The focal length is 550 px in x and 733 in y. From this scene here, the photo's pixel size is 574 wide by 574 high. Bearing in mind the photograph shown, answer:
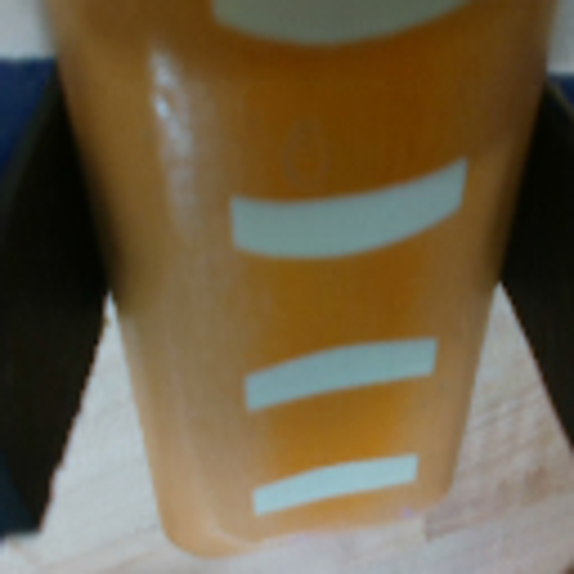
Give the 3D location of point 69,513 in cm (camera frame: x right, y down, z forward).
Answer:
(-4.7, 3.7, 12.0)

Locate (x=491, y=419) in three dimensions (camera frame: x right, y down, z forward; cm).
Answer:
(4.4, 2.2, 12.2)

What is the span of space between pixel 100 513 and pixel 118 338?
1.51 inches

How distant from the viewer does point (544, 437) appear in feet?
0.419

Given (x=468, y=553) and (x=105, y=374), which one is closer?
(x=105, y=374)

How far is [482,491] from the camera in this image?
0.134 metres

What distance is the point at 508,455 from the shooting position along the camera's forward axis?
12.9 cm

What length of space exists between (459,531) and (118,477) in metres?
0.084

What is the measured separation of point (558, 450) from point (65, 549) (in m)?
0.114

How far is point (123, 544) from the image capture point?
0.128 meters

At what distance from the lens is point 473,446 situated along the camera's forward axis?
4.95 inches

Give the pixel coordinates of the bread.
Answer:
[302, 271]

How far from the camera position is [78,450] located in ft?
0.369

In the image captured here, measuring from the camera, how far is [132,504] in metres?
0.122

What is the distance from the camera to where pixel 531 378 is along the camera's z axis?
4.67 inches

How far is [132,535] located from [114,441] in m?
0.024
